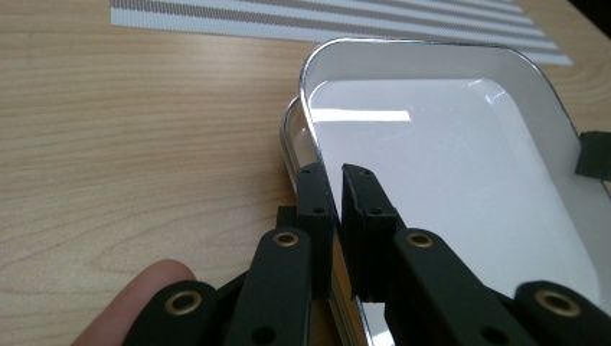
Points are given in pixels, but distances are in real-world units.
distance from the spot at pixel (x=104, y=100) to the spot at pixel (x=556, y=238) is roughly 23.2 centimetres
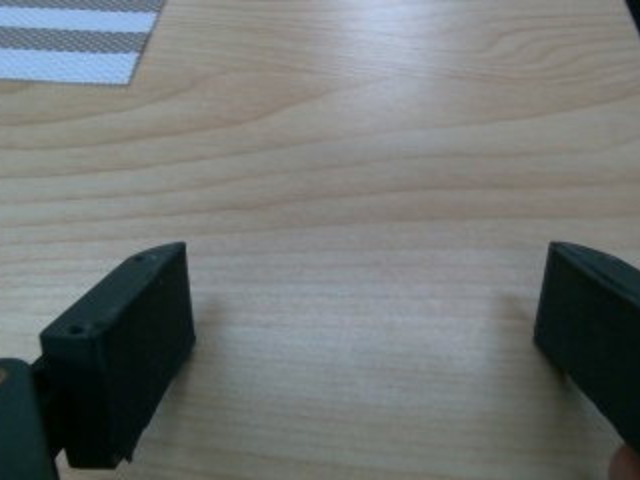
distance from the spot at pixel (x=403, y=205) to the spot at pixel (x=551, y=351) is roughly 5.0 centimetres
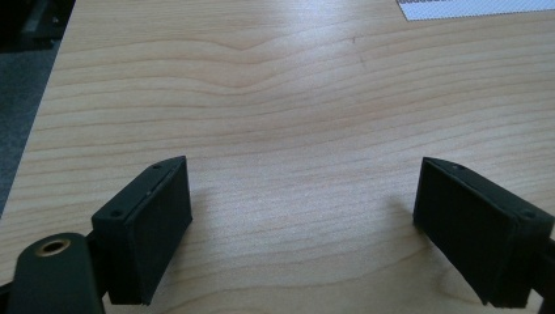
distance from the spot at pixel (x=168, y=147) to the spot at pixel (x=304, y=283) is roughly 7.3 centimetres
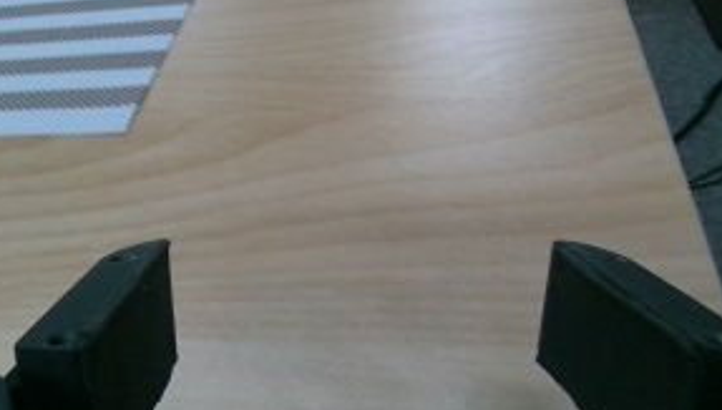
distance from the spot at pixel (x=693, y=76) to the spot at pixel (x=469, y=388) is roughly 135.1 centimetres
